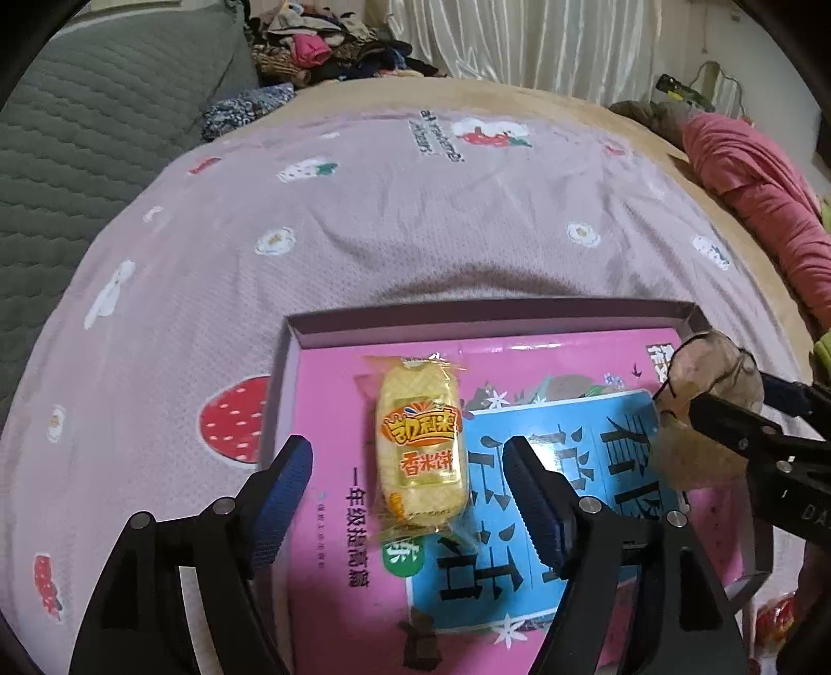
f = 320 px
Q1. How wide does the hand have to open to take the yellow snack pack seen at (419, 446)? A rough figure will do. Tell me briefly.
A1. It's about 39 millimetres across.

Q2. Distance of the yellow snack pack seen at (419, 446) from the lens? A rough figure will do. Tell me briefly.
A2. About 136 millimetres.

